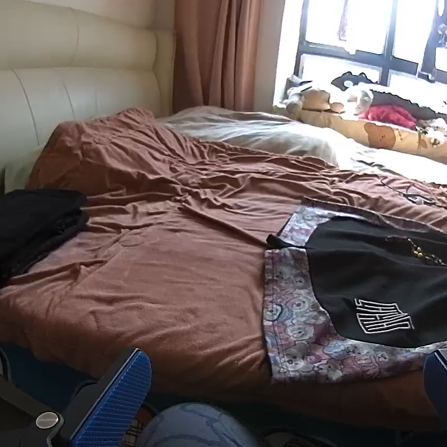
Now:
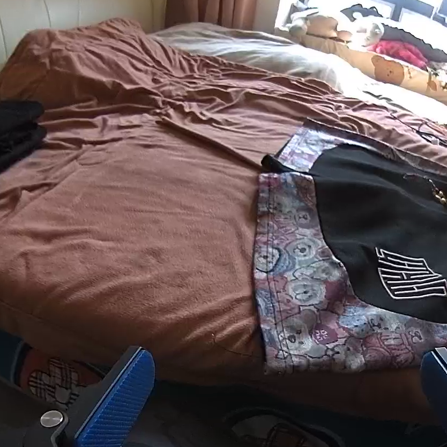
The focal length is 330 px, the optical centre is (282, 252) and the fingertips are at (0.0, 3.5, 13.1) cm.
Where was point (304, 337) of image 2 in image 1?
[298, 360]
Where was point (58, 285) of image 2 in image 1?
[123, 333]
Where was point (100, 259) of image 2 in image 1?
[153, 316]
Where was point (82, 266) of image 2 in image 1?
[140, 320]
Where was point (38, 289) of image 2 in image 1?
[108, 336]
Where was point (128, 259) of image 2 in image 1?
[173, 315]
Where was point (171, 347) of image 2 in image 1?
[208, 371]
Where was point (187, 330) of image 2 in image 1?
[218, 359]
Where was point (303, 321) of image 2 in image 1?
[297, 350]
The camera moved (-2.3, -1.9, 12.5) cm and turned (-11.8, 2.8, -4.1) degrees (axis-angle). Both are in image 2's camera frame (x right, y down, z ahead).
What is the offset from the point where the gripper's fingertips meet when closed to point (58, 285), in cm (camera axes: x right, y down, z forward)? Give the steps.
Match in image 1: (123, 333)
Lens distortion: too large to triangulate
Depth: about 23.1 cm
Right of the camera: about -19.0 cm
Down from the camera: about 2.8 cm
Offset = (right, down, depth) - fingertips = (-19.0, 2.8, 23.1) - (0.0, 3.5, 13.1) = (-19.0, -0.7, 10.0) cm
Between the fingers? no
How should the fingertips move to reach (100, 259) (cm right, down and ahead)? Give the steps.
Match in image 1: (153, 316)
Lens distortion: too large to triangulate
Depth: about 26.7 cm
Right of the camera: about -16.5 cm
Down from the camera: about 0.6 cm
Offset = (right, down, depth) - fingertips = (-16.5, 0.6, 26.7) - (0.0, 3.5, 13.1) = (-16.5, -2.9, 13.6) cm
Between the fingers? no
